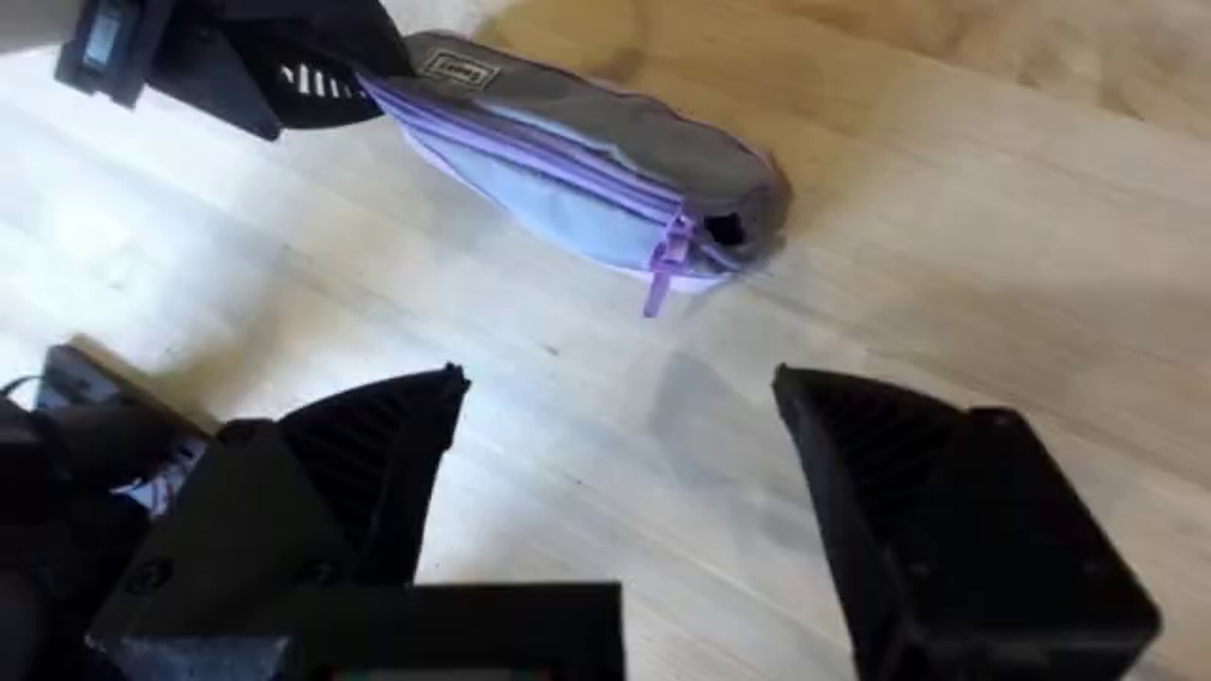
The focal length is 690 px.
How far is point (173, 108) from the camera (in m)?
0.49
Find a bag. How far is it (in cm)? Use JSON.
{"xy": [629, 180], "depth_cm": 29.7}
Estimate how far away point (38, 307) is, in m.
0.55
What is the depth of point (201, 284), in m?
0.49
